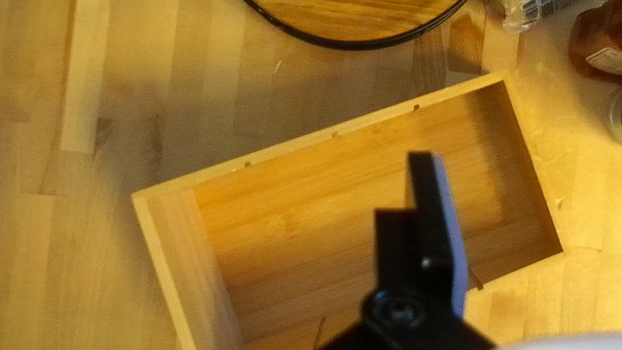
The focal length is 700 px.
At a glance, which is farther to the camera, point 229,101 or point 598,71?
point 229,101

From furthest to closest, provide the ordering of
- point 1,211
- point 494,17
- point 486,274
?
point 1,211 → point 494,17 → point 486,274

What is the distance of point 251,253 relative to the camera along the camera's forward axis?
22.51 inches

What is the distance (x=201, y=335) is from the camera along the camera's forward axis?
18.73 inches

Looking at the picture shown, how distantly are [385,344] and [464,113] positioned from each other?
47.0 centimetres

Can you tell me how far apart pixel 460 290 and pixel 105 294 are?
0.524 meters

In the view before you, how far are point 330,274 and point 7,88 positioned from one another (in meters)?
0.308

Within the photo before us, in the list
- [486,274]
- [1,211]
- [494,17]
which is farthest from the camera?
[1,211]

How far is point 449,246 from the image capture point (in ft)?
0.375

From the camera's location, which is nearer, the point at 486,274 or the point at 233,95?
the point at 486,274

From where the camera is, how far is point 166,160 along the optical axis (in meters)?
0.586

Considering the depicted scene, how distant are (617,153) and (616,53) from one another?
11.9 cm

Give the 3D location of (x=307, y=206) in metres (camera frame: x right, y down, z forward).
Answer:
(-0.002, 0.024, 0.567)

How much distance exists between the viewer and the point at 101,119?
1.932 ft

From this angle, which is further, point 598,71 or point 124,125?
point 124,125

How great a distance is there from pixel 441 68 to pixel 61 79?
314mm

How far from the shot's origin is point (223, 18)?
22.68 inches

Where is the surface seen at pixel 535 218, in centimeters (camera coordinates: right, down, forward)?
(17.5, 3.4, 53.7)

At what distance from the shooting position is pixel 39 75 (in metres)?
0.592

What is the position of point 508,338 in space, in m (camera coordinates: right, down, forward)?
(0.161, 0.132, 0.568)

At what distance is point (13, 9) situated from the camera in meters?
0.591

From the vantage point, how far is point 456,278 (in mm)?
111

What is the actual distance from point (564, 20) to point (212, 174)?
1.016ft
